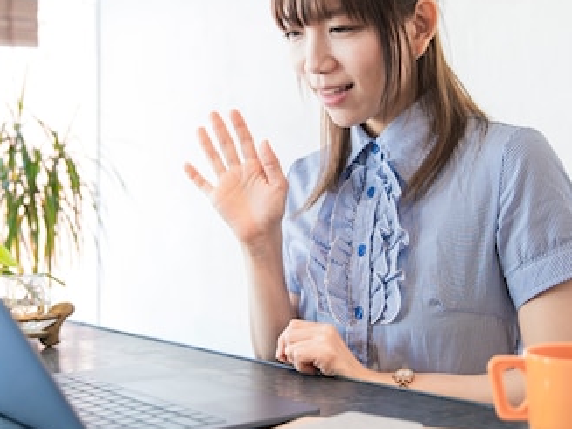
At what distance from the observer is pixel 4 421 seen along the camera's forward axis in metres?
1.02

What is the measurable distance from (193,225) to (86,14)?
1.09 m

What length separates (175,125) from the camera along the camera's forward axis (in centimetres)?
364

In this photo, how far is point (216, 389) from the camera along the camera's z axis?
1119 millimetres

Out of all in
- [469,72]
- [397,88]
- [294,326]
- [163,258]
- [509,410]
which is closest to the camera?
[509,410]

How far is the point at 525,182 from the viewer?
57.1 inches

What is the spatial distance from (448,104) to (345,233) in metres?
0.26

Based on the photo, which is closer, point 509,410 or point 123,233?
point 509,410

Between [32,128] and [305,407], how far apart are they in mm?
3299

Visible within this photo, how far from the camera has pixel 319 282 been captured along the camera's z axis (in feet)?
5.42

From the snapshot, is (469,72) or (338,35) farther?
(469,72)

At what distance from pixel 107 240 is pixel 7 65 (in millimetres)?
812

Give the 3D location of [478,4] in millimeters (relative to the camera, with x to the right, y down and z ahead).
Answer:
(492, -537, 2625)

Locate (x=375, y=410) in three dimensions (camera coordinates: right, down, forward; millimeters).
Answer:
(90, 197, 1050)

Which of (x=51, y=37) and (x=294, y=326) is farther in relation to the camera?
(x=51, y=37)

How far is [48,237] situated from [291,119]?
91 centimetres

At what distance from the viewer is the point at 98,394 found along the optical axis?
1096 mm

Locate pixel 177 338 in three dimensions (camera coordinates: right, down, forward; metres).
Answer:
(-0.39, 0.44, 3.70)

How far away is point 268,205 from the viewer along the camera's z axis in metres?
1.55

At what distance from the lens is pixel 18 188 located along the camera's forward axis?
11.3ft

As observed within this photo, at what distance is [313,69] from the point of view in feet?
5.02

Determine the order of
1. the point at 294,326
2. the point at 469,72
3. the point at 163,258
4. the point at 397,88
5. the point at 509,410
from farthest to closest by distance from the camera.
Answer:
the point at 163,258 > the point at 469,72 > the point at 397,88 > the point at 294,326 > the point at 509,410

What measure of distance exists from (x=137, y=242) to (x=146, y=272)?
12cm
